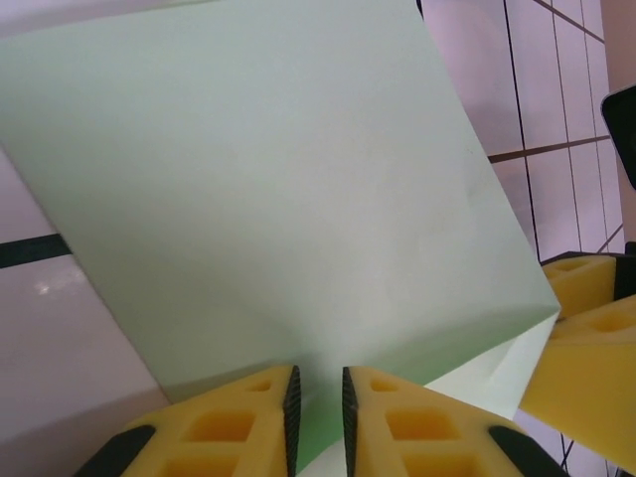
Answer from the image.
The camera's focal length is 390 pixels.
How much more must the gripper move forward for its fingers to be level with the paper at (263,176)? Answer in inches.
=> Roughly 1.1 in ahead of the tips.
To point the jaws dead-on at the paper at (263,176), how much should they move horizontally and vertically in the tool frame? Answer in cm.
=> Shift 1.5 cm left and 4.3 cm up.
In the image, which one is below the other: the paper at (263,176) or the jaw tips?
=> In the image, the jaw tips are below the paper at (263,176).
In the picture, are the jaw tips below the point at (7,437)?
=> No.
